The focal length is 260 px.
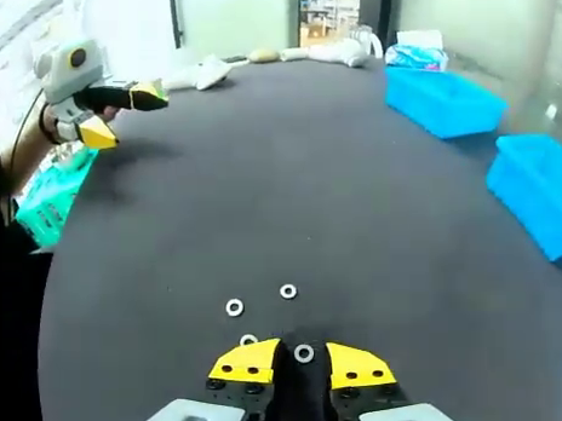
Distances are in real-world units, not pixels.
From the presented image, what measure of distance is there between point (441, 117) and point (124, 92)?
1.160 feet

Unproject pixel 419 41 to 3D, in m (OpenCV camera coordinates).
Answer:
(0.295, -0.383, 0.416)

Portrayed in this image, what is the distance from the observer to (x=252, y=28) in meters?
1.314

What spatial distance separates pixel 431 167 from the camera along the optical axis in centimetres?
21.3

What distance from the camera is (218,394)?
6.4 cm

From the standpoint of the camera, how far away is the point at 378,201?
0.605ft

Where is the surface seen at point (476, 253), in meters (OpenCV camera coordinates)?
(0.140, 0.030, 0.144)

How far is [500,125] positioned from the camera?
0.307 meters

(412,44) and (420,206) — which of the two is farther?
(412,44)

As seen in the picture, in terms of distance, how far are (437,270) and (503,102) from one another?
312 mm

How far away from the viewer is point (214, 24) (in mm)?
1256

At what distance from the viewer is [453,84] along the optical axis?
0.314 m

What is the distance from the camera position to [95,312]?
12.9 cm

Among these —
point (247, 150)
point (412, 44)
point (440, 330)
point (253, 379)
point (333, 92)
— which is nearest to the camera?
point (253, 379)

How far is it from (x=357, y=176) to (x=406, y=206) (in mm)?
49

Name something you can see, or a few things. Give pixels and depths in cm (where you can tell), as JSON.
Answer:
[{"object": "green basket", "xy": [51, 196]}, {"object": "dark table", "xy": [305, 190], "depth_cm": 19.7}]

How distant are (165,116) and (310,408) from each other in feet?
1.226

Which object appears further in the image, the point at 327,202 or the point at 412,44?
the point at 412,44
